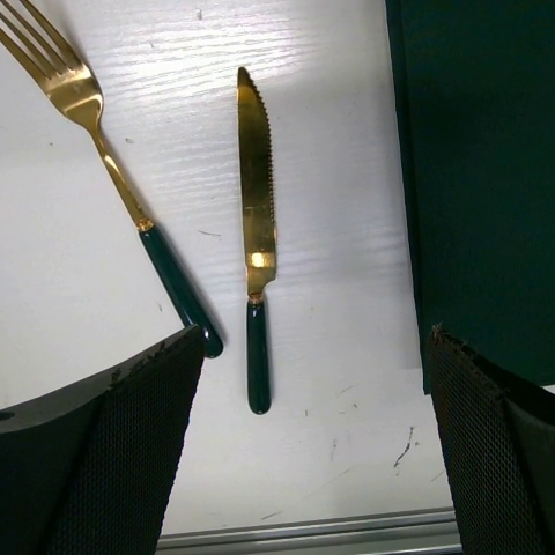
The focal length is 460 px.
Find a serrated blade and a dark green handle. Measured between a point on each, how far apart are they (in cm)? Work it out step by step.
Serrated blade: pixel (254, 138), depth ~ 20.9 cm
Dark green handle: pixel (187, 305), depth ~ 24.6 cm
Gap in the image plane ~ 9.0 cm
Depth gap = 24.6 - 20.9 = 3.7 cm
Total distance = sqrt(gap in the image plane**2 + depth gap**2) = sqrt(9.0**2 + 3.7**2) = 9.7 cm
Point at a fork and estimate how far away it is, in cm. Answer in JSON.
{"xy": [51, 63], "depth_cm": 19.2}
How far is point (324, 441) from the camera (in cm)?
30.8
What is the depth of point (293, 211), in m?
0.228
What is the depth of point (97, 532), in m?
0.084
